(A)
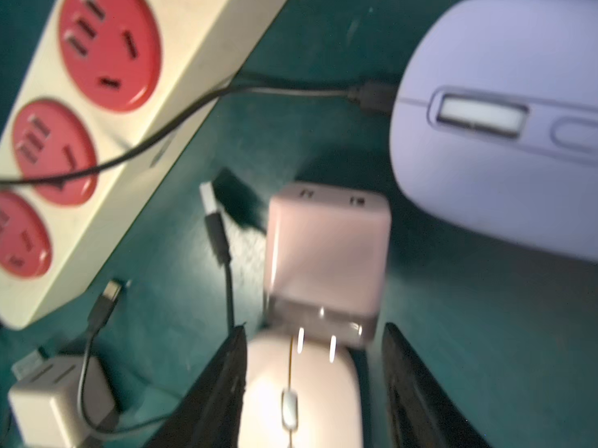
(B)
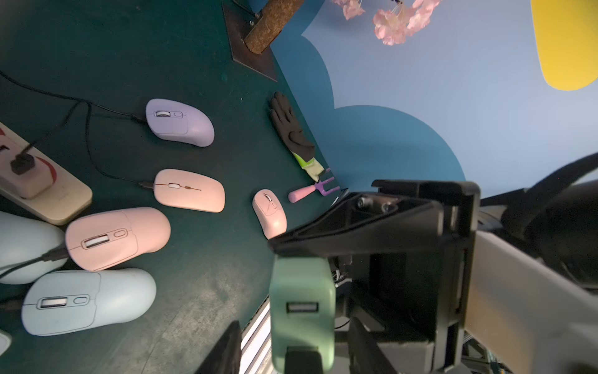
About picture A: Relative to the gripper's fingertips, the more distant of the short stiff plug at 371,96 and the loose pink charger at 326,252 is the short stiff plug.
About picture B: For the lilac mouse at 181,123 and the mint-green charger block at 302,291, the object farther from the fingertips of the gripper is the lilac mouse.
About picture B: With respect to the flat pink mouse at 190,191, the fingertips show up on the right side of the frame.
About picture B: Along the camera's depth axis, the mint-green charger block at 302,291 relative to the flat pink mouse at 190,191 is closer.
